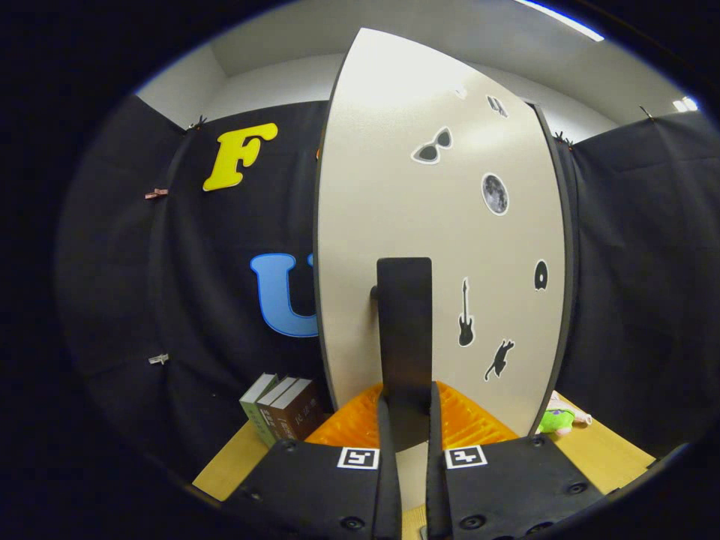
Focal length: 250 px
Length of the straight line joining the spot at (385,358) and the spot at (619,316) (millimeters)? 1212 mm
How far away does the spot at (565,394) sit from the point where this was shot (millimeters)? 747 mm
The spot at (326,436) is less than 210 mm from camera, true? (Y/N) Y
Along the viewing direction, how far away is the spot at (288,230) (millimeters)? 769 mm
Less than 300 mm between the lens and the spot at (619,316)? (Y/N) N
